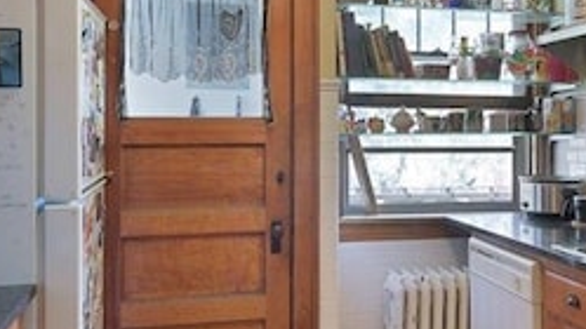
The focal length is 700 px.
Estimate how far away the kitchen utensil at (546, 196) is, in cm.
324.0
